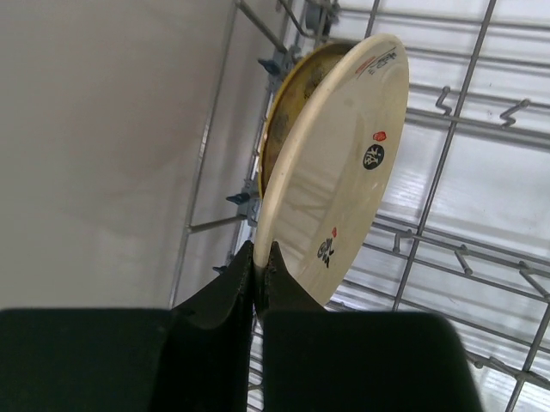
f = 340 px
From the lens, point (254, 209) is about 30.2 centimetres away.
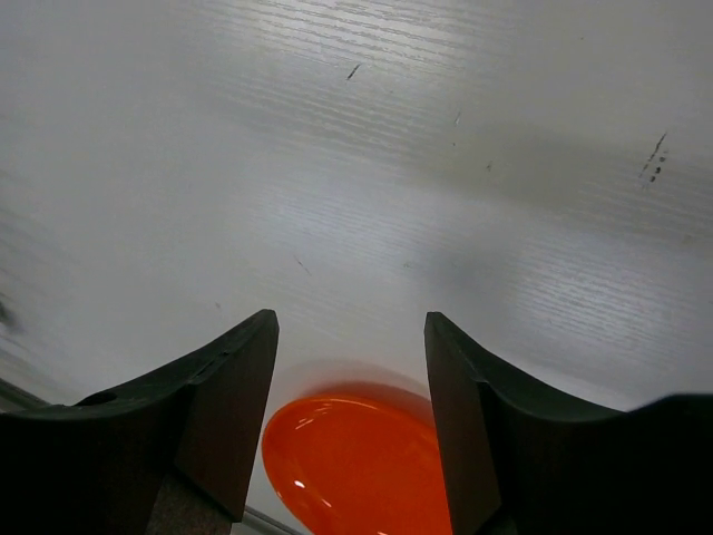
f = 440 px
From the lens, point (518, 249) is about 18.1 centimetres away.
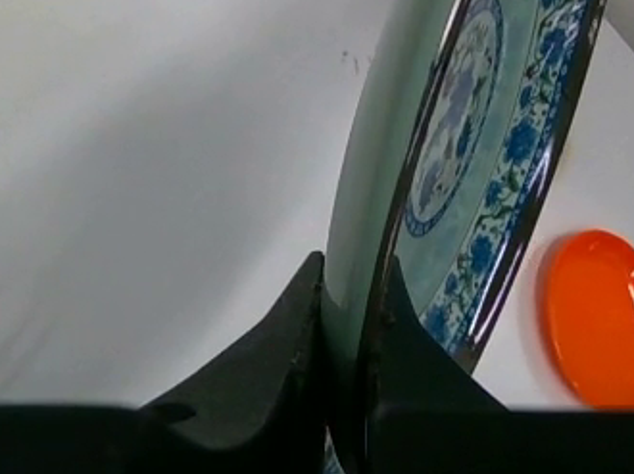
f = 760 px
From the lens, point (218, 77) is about 47.6 centimetres away.
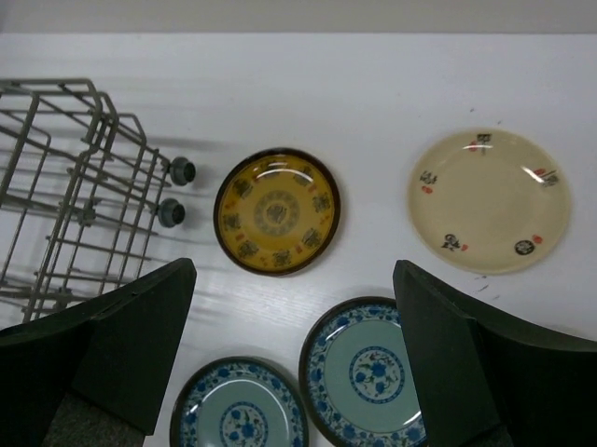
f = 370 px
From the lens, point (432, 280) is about 11.5 centimetres away.
